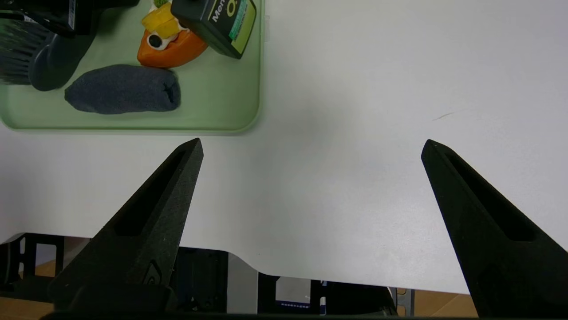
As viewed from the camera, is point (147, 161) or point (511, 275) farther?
point (147, 161)

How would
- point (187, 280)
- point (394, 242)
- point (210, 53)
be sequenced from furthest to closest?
point (187, 280), point (210, 53), point (394, 242)

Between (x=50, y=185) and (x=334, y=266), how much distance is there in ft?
1.307

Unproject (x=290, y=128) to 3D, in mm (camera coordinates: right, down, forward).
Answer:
(5, -39, 335)

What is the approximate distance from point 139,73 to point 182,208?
27.9 centimetres

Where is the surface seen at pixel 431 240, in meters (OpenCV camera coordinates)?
(0.156, 0.084, 0.308)

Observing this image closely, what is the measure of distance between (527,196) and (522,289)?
0.987 ft

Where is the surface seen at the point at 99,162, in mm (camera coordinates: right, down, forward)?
(-250, 1, 382)

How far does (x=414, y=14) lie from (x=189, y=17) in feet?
0.769

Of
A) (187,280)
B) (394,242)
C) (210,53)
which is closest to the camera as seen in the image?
(394,242)

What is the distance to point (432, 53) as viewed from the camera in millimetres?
307

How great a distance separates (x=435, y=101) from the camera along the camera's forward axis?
30.7 cm

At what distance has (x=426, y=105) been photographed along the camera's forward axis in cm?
30.9

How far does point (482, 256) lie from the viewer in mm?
76

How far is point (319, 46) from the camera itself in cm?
32.9

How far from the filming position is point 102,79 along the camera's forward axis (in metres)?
0.322

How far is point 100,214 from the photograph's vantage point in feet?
1.253

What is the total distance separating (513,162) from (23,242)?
77.8 cm

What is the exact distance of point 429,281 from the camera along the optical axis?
0.308 meters

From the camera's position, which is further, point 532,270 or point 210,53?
point 210,53

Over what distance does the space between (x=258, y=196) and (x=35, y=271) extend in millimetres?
518

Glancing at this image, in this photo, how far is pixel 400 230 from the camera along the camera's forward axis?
1.029 feet

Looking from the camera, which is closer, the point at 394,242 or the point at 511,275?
the point at 511,275
